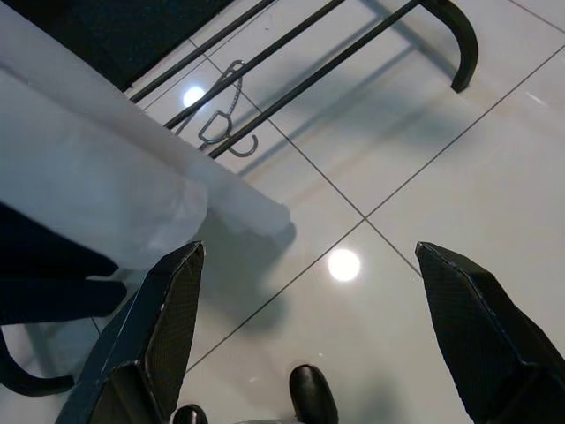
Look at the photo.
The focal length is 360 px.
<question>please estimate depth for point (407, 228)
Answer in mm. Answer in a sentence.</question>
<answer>Relative to the camera, point (407, 228) sits at a depth of 646 mm.</answer>
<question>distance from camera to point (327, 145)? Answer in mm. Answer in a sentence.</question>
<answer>Point (327, 145) appears at a camera distance of 704 mm.</answer>
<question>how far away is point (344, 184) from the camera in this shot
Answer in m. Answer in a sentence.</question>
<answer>The camera is separated from point (344, 184) by 0.679 m.</answer>
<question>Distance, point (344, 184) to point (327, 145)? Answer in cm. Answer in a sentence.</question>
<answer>The 3D distance between point (344, 184) and point (327, 145) comes to 8.8 cm.</answer>
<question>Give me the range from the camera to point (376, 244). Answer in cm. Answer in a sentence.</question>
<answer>The camera is separated from point (376, 244) by 64.8 cm.</answer>
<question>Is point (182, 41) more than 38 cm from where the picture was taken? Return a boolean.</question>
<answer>True</answer>
